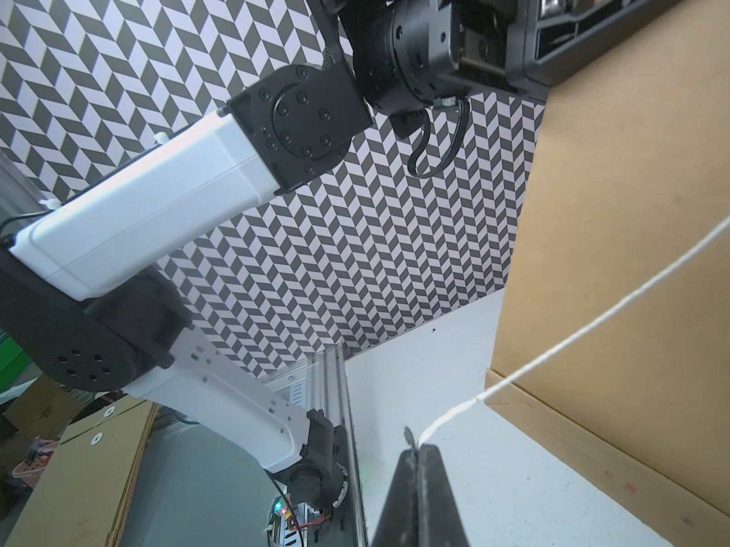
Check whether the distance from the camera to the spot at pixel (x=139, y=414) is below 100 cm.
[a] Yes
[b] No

[a]

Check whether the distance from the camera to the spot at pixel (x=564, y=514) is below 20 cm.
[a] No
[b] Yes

[a]

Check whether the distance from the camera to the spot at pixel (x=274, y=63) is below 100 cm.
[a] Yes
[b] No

[a]

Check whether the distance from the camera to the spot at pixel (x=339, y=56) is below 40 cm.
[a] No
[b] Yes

[b]

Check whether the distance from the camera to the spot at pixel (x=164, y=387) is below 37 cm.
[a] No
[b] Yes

[b]

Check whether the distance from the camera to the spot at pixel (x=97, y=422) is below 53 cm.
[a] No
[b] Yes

[a]

